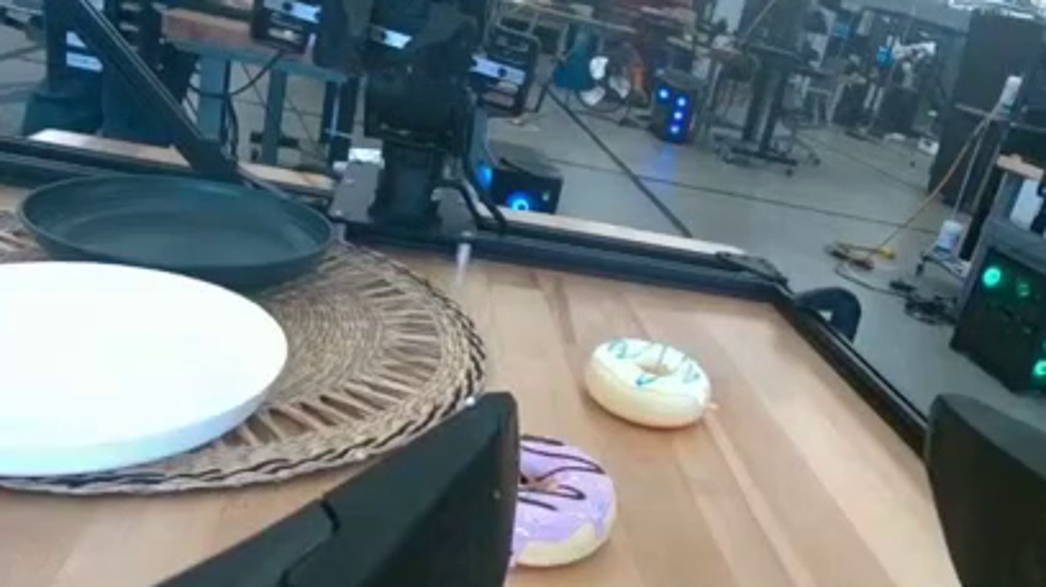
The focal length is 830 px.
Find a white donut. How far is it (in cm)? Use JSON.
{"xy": [644, 378], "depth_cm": 53.8}
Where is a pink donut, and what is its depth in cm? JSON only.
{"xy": [565, 490], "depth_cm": 39.0}
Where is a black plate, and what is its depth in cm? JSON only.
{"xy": [211, 229], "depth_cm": 63.4}
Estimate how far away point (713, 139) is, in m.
5.518
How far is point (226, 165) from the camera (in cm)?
68.8
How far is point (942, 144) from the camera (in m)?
4.990
